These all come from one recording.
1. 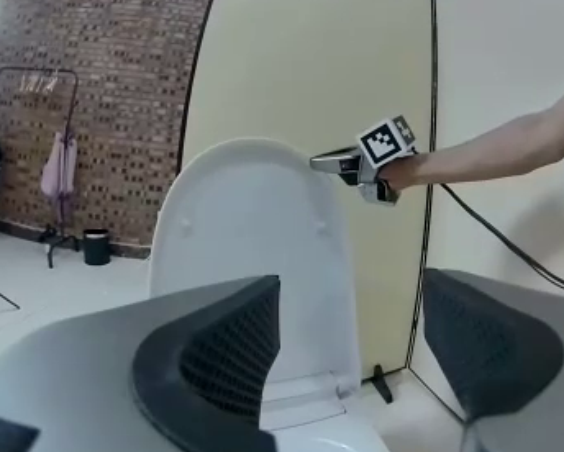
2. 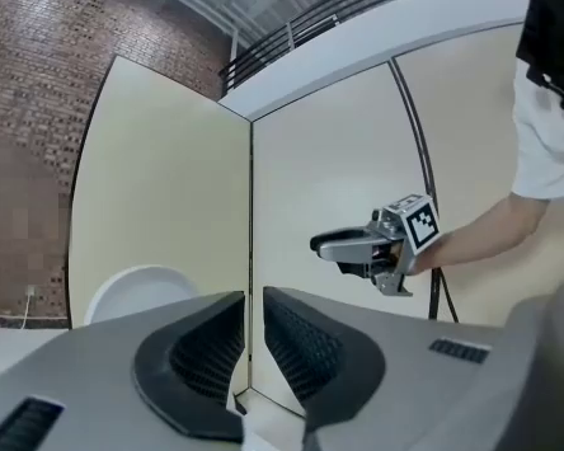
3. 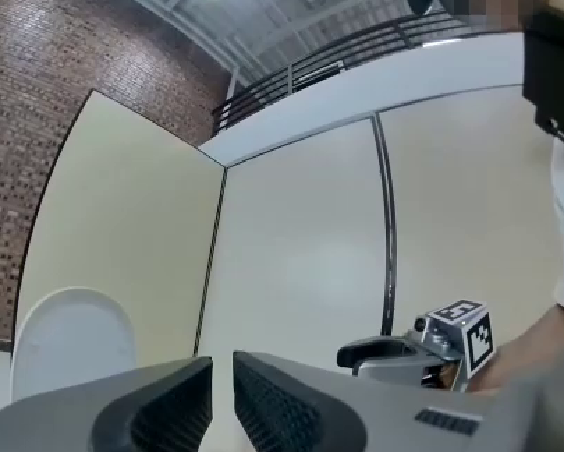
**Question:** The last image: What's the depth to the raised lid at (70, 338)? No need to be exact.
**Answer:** 31 cm.

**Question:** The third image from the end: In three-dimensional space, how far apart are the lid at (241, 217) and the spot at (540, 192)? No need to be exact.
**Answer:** 70 cm.

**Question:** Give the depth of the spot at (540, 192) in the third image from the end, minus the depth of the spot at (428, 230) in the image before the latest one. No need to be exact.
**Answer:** 15 cm.

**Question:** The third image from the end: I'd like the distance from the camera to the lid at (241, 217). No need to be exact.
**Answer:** 46 cm.

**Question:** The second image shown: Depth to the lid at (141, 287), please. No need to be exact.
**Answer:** 38 cm.

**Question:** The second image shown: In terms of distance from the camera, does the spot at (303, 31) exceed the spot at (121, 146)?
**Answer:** Yes.

